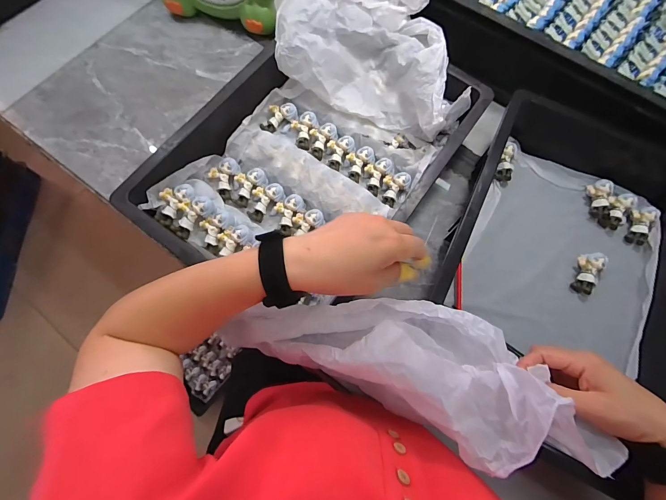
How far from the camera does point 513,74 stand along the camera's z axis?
1.748 feet

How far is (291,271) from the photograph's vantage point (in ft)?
0.816

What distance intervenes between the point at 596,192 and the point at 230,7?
0.661m

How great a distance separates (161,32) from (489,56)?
0.577 m

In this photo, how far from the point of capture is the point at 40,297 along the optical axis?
1.424 meters

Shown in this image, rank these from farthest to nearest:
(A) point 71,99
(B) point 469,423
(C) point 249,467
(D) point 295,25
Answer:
(A) point 71,99 > (D) point 295,25 > (B) point 469,423 > (C) point 249,467

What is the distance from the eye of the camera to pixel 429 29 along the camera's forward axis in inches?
18.39

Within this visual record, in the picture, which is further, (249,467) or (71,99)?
(71,99)

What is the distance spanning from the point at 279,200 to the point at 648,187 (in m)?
0.541

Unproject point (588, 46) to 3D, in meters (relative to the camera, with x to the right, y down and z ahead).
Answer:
(0.396, -0.314, 0.499)

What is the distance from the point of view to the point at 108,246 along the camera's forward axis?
56.27 inches

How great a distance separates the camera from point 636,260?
1.456 feet

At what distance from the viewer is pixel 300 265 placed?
0.821 ft

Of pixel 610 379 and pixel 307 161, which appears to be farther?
pixel 307 161

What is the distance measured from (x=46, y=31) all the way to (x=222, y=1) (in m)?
0.350

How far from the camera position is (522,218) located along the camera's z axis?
1.603 ft

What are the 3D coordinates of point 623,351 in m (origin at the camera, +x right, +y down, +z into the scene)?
(0.364, 0.127, 0.404)

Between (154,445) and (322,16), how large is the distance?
53.3 centimetres

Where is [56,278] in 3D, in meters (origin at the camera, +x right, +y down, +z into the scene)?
(-1.211, 0.124, 1.409)

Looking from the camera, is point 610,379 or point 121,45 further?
point 121,45

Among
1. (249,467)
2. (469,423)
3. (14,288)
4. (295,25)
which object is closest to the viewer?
(249,467)

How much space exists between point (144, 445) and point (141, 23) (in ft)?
2.260

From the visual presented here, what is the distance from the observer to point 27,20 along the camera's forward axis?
23.23 inches
